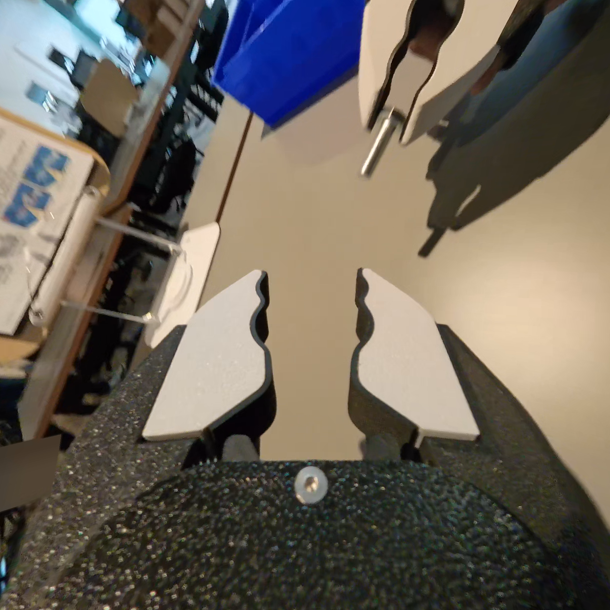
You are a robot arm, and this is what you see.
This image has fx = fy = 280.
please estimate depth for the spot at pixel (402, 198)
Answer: 245 mm.
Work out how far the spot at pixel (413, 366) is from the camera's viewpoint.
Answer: 79 mm.
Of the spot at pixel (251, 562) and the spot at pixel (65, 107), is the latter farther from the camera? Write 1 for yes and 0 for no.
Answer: 1
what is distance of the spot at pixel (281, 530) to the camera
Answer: 46 mm.
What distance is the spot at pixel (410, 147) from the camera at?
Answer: 256 mm.
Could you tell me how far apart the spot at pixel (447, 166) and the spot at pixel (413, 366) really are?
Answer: 216 mm.
